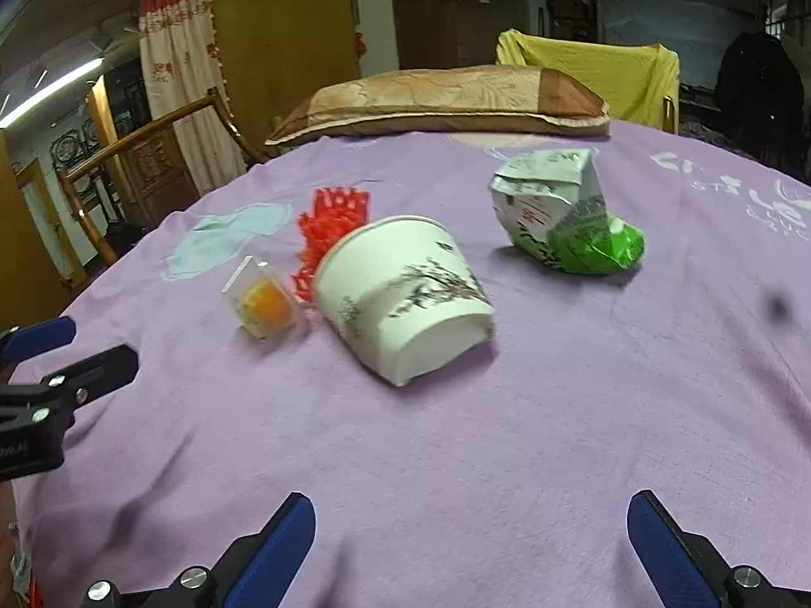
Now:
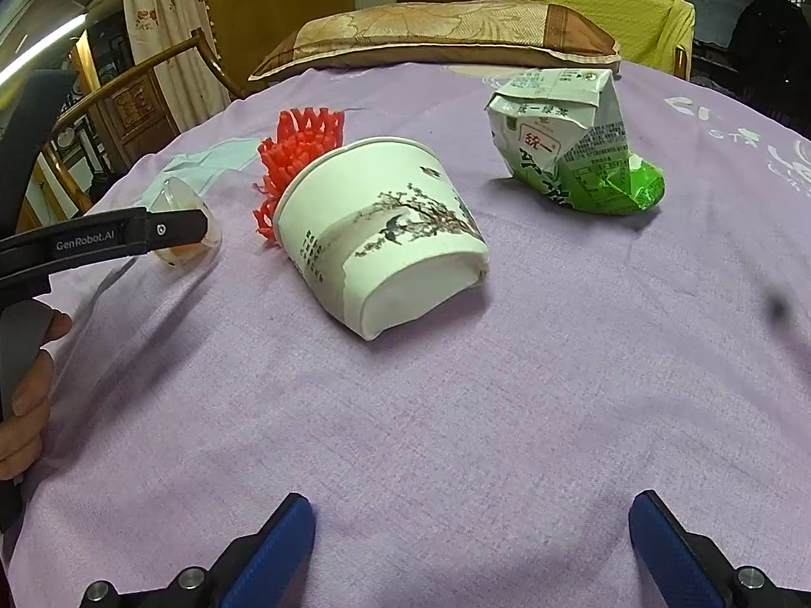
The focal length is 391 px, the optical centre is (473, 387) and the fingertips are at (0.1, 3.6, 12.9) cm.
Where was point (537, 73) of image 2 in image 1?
[530, 154]
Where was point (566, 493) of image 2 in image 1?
[562, 502]
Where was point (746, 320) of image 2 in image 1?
[717, 356]
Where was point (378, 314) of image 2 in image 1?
[407, 365]
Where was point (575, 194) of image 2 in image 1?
[566, 259]
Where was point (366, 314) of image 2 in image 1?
[398, 365]
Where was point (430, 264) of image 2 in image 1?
[449, 324]
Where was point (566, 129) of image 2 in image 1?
[555, 205]
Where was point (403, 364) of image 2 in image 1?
[429, 406]
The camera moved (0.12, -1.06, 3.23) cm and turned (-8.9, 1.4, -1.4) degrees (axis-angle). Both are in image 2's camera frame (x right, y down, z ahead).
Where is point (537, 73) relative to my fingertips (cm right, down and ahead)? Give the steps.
Match in image 1: (530, 154)
Lens distortion: too large to triangulate
Depth by eye ~ 14.2 cm
Right of the camera ~ 3.1 cm
Down from the camera ~ -15.2 cm
From the fingertips = (right, down, depth) - fingertips = (3.1, -15.2, 14.2) - (0.1, 3.6, 12.9) = (3.0, -18.8, 1.3) cm
Between the fingers? no
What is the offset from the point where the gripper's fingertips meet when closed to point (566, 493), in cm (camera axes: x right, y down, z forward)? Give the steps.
Match in image 1: (562, 502)
Lens distortion: small
Without the rotation = (562, 502) rotated by (8.9, -1.4, 1.4) degrees = (547, 440)
Parallax in y = 440 - 493 = -53 px
Pixels from centre = 440 - 387 = 53 px
Depth = (focal length * move down - pixels from centre * move ahead) / parallax = (391 * (-1.06) - 53 * 3.23) / (-53) = (-414.46 - 171.19) / (-53) = -585.65 / (-53) = 11.0 cm
Right of the camera ~ 2.8 cm
Down from the camera ~ 3.1 cm
From the fingertips = (right, down, depth) - fingertips = (2.8, 3.1, 11.0) - (0.1, 3.6, 12.9) = (2.7, -0.5, -1.9) cm
Between the fingers? maybe
